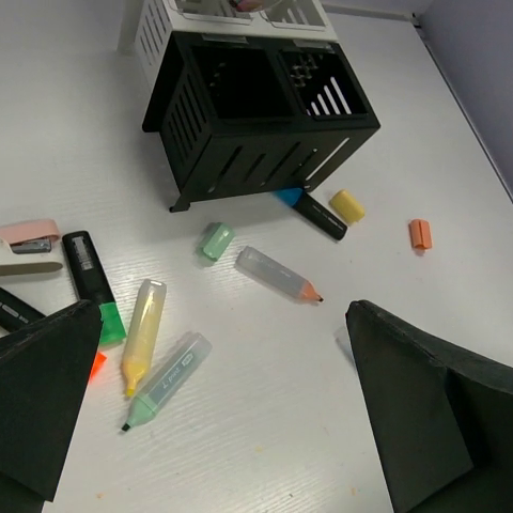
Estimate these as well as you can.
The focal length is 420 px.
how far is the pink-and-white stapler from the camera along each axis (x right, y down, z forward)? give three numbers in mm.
(-180, -13, 337)
